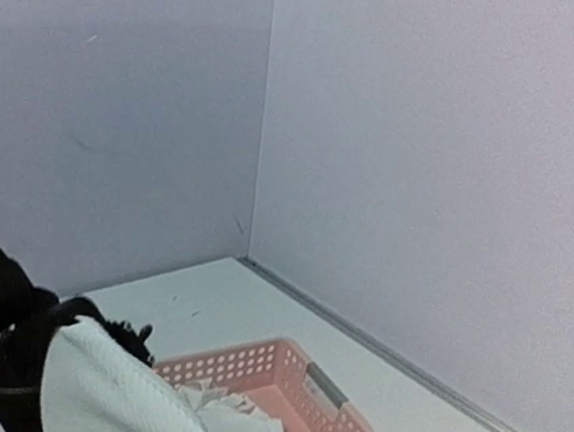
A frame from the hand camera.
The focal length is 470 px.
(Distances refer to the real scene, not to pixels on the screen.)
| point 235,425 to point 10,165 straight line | 51.4 cm |
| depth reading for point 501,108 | 59.1 cm |
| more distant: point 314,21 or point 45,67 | Point 314,21 |
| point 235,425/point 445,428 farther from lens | Point 445,428 |
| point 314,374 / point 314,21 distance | 61.0 cm |
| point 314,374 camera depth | 55.9 cm |
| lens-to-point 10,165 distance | 63.4 cm |
